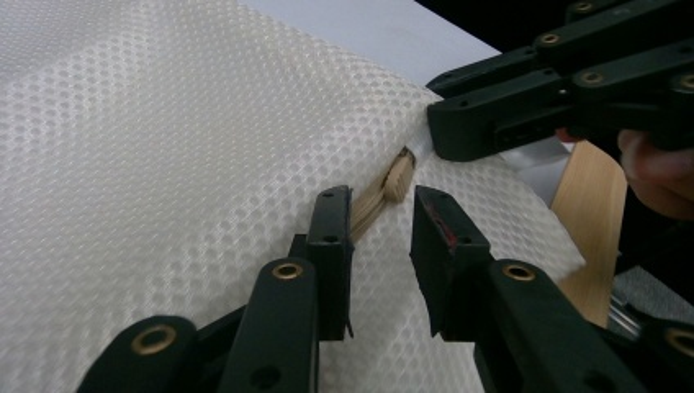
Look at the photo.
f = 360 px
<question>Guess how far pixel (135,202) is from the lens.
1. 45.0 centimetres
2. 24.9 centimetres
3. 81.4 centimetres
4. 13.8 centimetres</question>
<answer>4</answer>
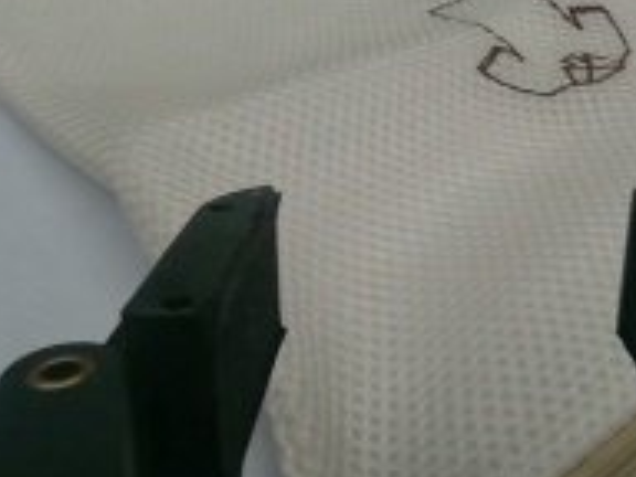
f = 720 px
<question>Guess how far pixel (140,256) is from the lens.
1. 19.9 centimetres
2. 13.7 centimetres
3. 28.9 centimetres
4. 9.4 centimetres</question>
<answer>1</answer>
